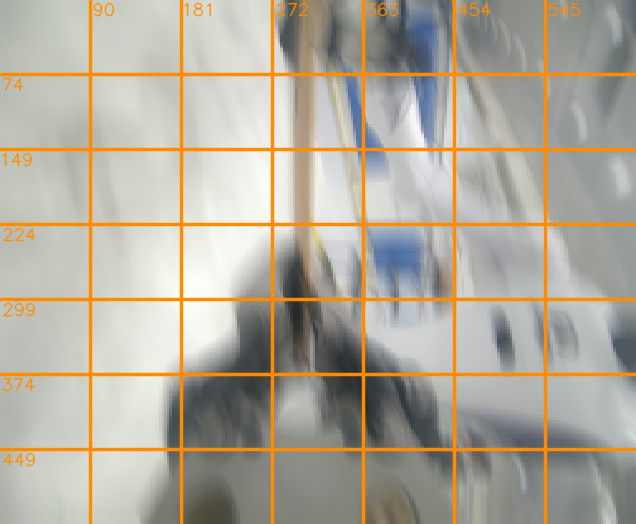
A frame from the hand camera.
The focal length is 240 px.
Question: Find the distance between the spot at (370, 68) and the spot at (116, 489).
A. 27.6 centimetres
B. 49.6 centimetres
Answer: B

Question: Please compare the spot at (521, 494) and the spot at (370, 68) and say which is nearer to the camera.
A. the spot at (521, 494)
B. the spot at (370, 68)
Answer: B

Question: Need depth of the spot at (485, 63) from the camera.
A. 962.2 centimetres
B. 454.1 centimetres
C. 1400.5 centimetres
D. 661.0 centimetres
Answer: B

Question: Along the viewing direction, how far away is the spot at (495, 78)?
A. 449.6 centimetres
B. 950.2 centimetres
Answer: A

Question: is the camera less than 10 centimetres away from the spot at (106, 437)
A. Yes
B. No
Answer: B

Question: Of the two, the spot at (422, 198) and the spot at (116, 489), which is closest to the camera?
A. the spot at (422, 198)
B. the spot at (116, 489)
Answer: B

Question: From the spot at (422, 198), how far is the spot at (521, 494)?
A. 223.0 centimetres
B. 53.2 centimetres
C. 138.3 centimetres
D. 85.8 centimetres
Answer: B

